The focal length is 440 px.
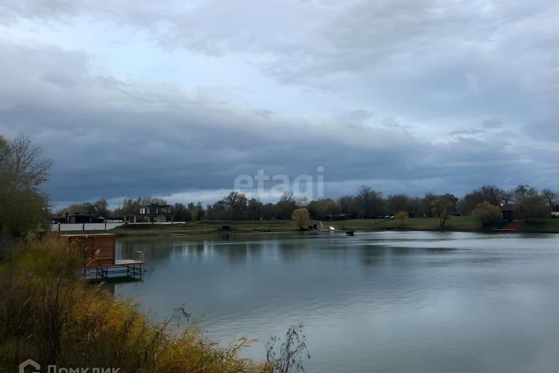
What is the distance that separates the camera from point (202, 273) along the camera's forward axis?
84.0 ft

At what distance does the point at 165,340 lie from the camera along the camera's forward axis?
7457 millimetres

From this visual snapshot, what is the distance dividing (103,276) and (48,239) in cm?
669

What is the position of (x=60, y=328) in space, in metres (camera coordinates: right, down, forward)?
(-2.98, 1.93, 5.96)

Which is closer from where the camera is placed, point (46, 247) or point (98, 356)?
point (98, 356)

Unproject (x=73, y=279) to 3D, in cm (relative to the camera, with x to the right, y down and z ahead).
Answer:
(-684, 308, 1450)

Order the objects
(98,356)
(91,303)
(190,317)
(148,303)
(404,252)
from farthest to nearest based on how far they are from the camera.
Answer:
1. (404,252)
2. (148,303)
3. (190,317)
4. (91,303)
5. (98,356)

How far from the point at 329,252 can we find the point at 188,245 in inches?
820

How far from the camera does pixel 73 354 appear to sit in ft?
18.9

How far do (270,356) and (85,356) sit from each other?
14.7 feet

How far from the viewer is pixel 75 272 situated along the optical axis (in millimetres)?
17781

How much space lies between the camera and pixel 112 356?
5.79m

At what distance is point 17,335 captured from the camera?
646 centimetres

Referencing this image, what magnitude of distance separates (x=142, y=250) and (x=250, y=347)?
3683 cm

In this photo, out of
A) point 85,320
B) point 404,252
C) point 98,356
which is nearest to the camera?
point 98,356

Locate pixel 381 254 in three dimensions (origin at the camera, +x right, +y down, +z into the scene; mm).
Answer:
(8532, 5713, 36562)

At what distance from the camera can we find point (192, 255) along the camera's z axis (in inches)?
1512

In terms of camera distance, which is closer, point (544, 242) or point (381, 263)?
point (381, 263)

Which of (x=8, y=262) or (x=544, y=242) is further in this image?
(x=544, y=242)

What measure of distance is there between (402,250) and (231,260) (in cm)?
1684

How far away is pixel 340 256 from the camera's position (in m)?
35.9

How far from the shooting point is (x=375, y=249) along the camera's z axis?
142ft

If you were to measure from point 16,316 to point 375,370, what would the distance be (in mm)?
6899
